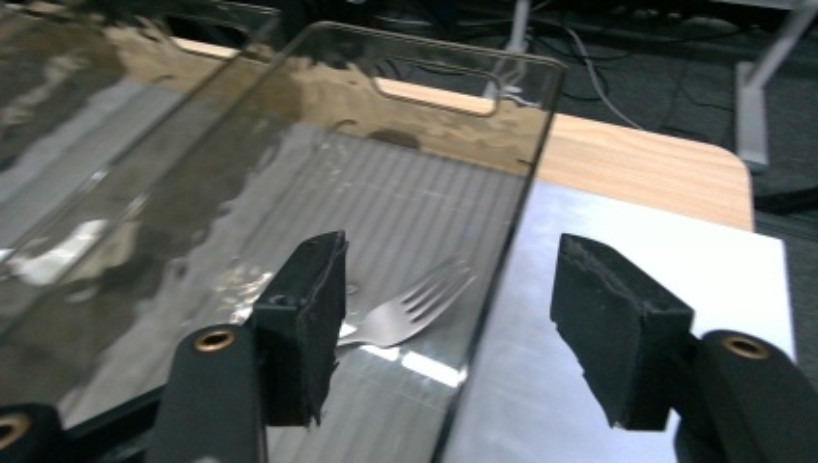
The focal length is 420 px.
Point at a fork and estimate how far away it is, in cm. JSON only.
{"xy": [396, 321], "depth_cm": 21.6}
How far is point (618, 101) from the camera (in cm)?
128.7
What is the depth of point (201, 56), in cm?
32.4
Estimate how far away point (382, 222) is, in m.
0.257
